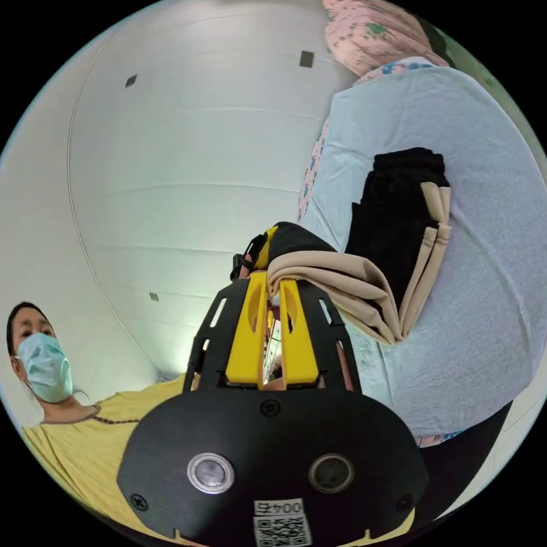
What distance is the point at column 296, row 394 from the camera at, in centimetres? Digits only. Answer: 5
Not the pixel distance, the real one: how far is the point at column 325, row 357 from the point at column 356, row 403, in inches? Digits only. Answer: 1
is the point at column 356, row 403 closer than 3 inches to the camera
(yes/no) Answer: Yes.
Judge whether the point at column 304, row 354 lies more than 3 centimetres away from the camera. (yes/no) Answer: Yes.
